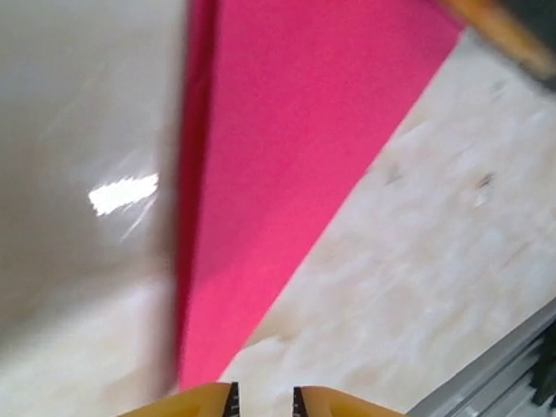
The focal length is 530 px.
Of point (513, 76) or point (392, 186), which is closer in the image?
point (392, 186)

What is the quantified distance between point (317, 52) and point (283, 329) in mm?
77

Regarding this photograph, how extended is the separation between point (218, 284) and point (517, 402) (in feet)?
1.02

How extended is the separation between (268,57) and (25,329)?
0.237 ft

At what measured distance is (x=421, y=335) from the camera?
218 mm

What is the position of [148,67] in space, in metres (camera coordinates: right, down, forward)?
(-0.023, -0.025, 0.096)

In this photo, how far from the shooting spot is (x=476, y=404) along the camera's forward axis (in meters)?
0.30

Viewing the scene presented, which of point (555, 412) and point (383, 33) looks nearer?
point (383, 33)

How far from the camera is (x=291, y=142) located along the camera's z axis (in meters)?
0.13

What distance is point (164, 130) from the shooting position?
103mm

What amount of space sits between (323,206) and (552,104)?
13.6 cm

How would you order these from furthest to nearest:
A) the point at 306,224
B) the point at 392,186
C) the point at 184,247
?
the point at 392,186 → the point at 306,224 → the point at 184,247

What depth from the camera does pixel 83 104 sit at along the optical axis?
0.09 m

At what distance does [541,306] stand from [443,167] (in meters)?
0.19

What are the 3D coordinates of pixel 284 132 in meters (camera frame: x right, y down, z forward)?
(0.002, -0.018, 0.123)

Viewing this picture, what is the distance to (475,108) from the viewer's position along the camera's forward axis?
18.1 centimetres

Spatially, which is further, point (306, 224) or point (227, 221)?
point (306, 224)

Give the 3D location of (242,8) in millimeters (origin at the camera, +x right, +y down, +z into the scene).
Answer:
(-7, -39, 104)

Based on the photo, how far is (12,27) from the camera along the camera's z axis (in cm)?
7.9

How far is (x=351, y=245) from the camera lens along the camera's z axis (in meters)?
0.16

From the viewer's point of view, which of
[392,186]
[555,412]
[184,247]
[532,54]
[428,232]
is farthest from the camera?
[555,412]

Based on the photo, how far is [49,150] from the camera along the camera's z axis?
0.292 feet
